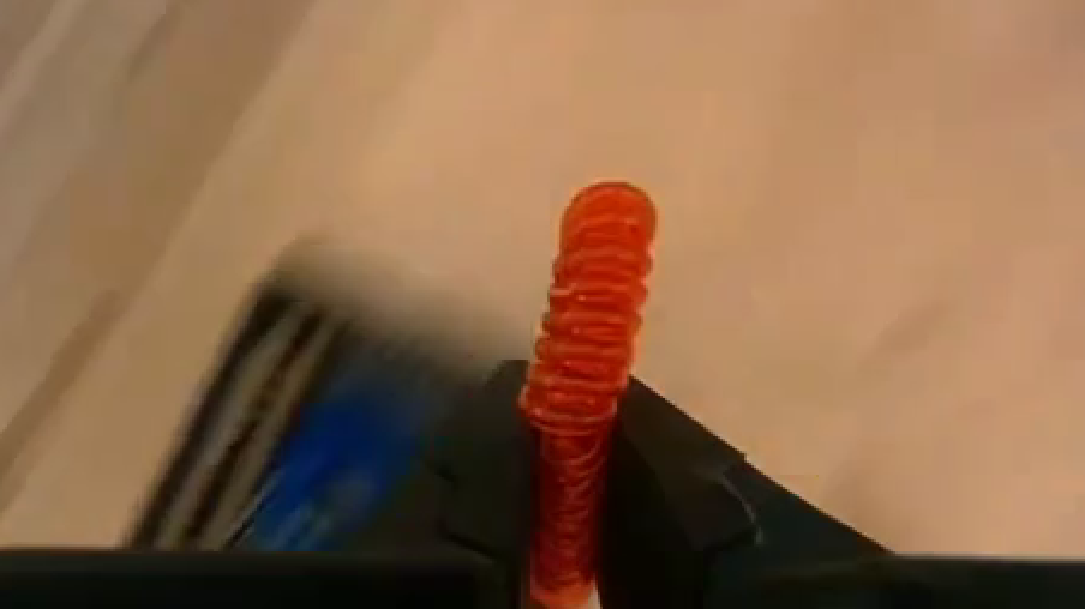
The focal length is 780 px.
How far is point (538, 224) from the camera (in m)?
0.27
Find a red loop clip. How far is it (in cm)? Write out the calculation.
Pixel: (586, 351)
Endpoints: (526, 384), (621, 401)
Size in pixels = √((621 - 526)² + (401 - 384)²) = 97 px
True size ≈ 1.1 cm
Depth = focal length · true size / size in pixels = 780 · 1.1 / 97 = 8.8 cm
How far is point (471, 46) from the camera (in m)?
0.29
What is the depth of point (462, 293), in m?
0.27
